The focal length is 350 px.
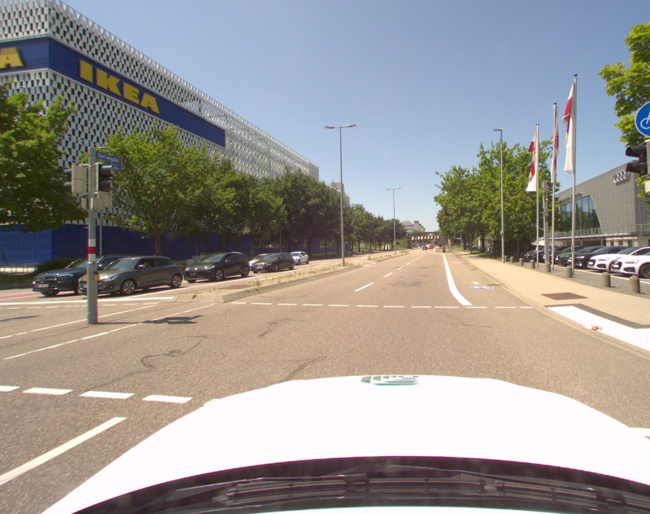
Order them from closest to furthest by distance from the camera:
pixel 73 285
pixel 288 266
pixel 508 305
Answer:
1. pixel 508 305
2. pixel 73 285
3. pixel 288 266

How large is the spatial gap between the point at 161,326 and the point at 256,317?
1.75 m

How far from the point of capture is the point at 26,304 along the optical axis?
14.4m

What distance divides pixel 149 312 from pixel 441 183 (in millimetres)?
34221

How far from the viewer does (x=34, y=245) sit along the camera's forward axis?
4383 centimetres

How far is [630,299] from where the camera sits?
7.63 meters

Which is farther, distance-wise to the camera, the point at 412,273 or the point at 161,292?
the point at 412,273

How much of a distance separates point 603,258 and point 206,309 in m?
18.0

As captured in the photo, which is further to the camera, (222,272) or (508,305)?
(222,272)

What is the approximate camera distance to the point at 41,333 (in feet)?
25.0

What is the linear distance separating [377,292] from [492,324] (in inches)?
223

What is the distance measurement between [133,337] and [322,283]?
9111mm

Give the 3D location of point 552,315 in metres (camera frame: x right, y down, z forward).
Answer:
(4.84, 1.25, 6.88)

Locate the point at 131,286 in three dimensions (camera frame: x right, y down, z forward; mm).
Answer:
(-7071, 1043, 14892)

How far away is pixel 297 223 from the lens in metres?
60.8

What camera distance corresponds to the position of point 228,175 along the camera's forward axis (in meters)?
43.4

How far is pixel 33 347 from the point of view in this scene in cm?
635

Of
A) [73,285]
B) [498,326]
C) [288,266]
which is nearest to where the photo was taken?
[498,326]

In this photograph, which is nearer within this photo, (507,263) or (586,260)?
(586,260)

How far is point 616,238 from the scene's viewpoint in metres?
43.9

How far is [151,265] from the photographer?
1647 cm

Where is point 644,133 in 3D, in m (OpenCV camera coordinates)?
(5.08, -1.93, 4.78)

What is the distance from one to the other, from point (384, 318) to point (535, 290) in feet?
20.8
